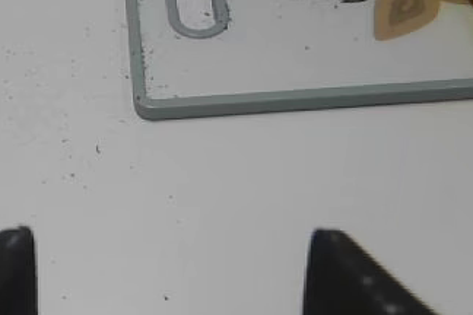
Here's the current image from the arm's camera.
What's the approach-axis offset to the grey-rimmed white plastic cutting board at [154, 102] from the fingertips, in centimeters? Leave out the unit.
29.9
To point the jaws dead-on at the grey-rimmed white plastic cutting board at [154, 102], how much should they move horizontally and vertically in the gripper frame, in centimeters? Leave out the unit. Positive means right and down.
(-0.6, 8.4)
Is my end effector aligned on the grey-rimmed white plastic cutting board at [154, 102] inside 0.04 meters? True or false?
False.
